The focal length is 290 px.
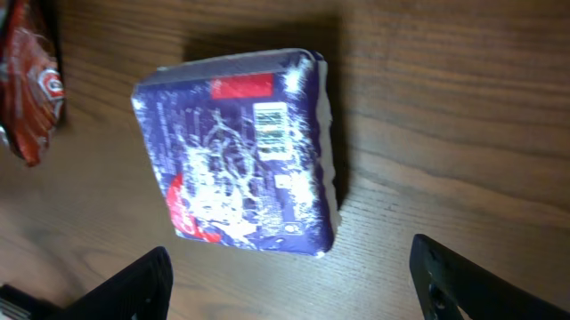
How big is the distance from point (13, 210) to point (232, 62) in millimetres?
460

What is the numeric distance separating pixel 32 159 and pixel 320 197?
0.934ft

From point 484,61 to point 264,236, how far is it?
0.167 m

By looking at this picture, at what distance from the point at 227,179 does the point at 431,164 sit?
13.6 cm

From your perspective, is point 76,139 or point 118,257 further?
point 118,257

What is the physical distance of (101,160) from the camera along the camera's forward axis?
30.9cm

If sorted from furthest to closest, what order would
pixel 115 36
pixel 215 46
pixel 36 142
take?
pixel 36 142
pixel 115 36
pixel 215 46

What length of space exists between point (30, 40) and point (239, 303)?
12.56 inches

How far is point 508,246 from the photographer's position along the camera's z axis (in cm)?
19.9

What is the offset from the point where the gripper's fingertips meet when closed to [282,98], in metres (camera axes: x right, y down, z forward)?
(0.000, -0.066, 0.056)

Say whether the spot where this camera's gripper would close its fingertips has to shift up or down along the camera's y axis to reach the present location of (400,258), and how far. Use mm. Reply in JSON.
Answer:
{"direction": "down", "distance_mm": 45}

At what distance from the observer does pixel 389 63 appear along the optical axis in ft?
0.591

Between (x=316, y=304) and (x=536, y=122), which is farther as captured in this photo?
(x=316, y=304)

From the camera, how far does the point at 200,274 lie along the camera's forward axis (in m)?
0.327

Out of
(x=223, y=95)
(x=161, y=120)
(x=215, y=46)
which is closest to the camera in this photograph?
(x=223, y=95)

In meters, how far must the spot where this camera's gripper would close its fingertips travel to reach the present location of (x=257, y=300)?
0.249

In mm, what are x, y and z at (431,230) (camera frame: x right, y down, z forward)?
(111, 54, 214)

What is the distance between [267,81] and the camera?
0.152 metres

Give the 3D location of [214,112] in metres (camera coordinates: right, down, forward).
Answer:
(-0.039, -0.027, 0.167)

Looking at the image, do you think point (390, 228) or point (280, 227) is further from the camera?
point (390, 228)

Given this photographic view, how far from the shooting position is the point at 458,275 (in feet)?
0.222

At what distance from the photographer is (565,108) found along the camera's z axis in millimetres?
159

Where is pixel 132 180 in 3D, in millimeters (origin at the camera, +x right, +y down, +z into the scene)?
(-159, 24, 305)

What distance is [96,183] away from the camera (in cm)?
32.8

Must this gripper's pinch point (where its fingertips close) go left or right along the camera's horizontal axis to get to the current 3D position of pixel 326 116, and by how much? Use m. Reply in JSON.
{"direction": "right", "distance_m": 0.027}

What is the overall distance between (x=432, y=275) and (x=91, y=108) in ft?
1.048

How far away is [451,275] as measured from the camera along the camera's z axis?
0.070 meters
